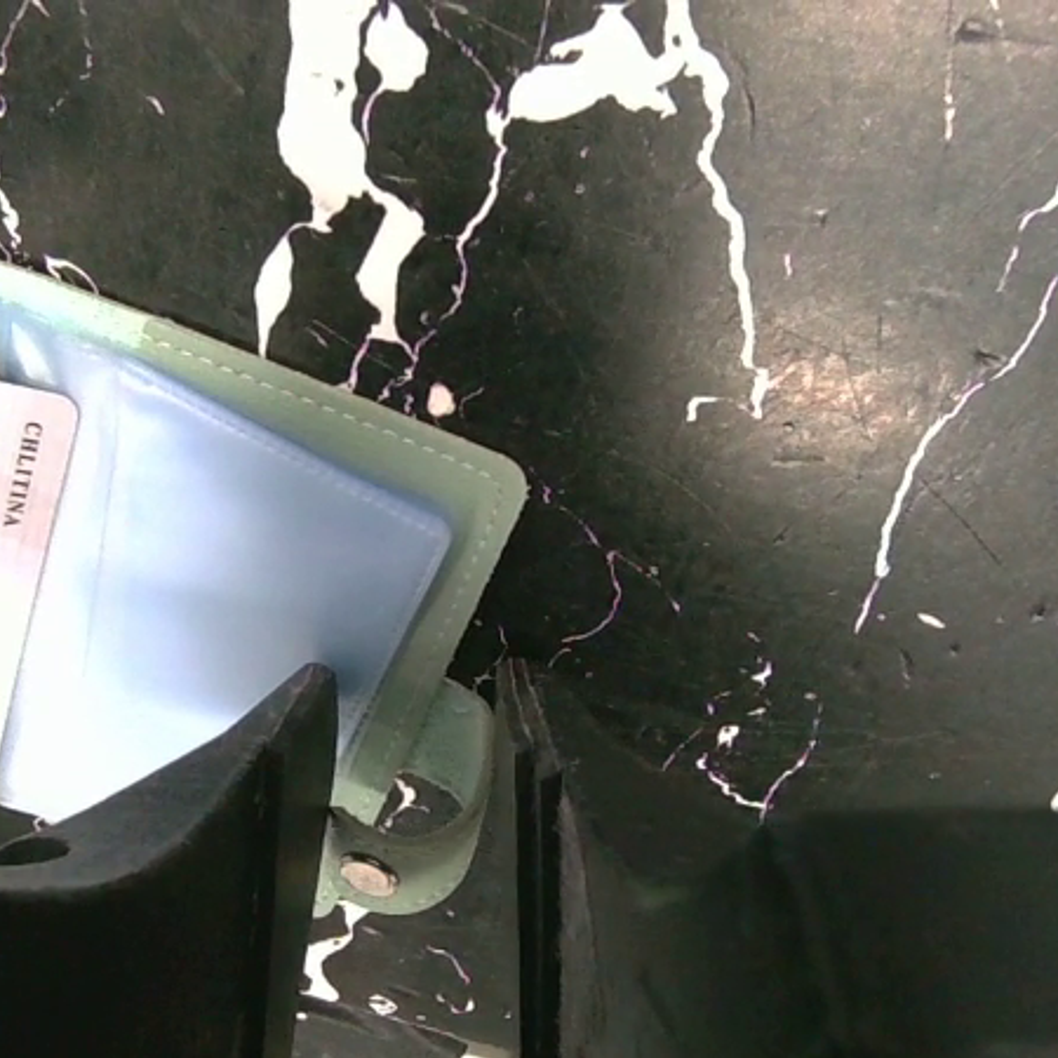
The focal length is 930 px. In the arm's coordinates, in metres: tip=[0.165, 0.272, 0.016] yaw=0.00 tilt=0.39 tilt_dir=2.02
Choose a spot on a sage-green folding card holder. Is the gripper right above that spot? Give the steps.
Sage-green folding card holder: at (424, 727)
Going straight down, the gripper lands at: (414, 677)
Gap right in the image ≈ 0.002 m
Gap up in the image ≈ -0.010 m
Image right, in the arm's axes = (cos(yaw), sin(yaw)) = (cos(0.00), sin(0.00)) = (1.000, 0.000)
Image up, in the arm's axes = (-sin(yaw), cos(yaw)) = (0.000, 1.000)
Move = gap right · image right + gap up · image up = 0.002 · (1.000, 0.000) + (-0.010) · (0.000, 1.000) = (0.002, -0.010) m
Goal = tip + move = (0.165, 0.272) + (0.002, -0.010) = (0.167, 0.262) m
Length of the move = √(0.002² + (-0.010)²) = 0.010 m
Lined up (within 0.02 m)? 0.010 < 0.02, so yes
